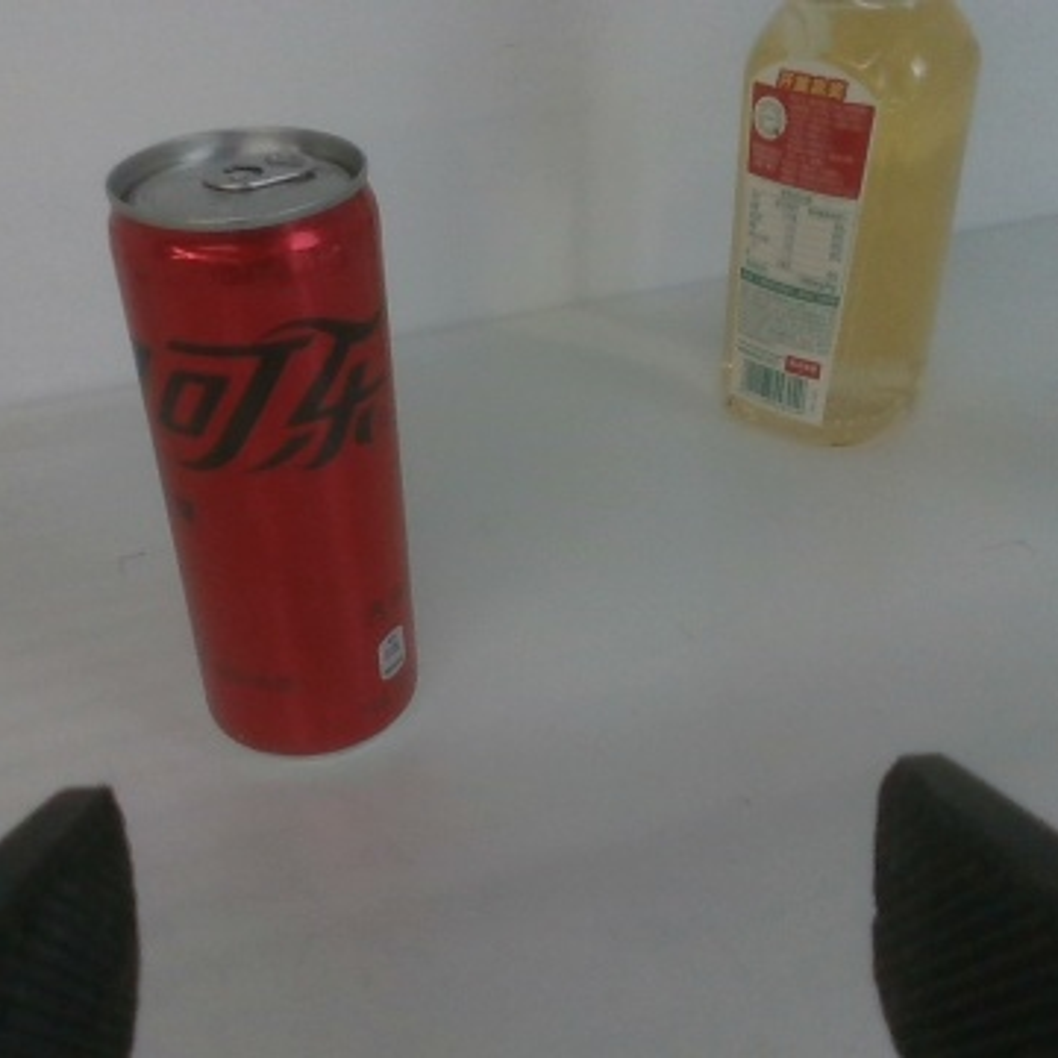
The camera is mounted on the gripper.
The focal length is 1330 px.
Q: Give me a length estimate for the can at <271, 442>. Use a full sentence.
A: Tip to tip, the can at <271, 442> measures about 15.0 cm.
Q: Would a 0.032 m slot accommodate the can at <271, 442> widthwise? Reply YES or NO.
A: NO
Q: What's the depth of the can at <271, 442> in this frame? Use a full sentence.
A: From the lens, the can at <271, 442> is about 27.8 cm away.
